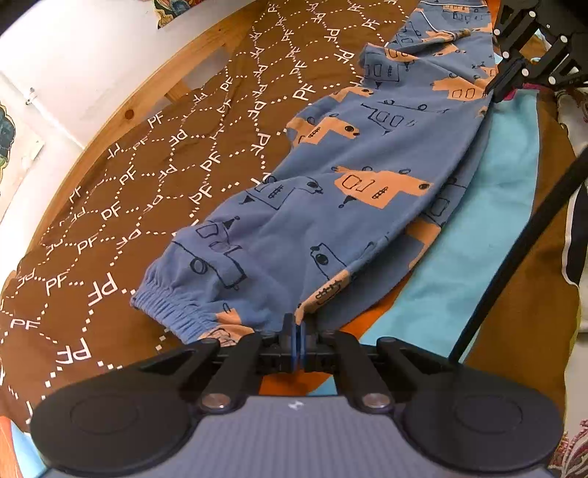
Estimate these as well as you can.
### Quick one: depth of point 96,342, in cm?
18.2

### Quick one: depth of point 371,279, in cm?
17.6

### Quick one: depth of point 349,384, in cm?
6.5

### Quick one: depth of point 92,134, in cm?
40.9

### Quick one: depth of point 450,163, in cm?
18.7

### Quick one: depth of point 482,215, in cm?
16.2

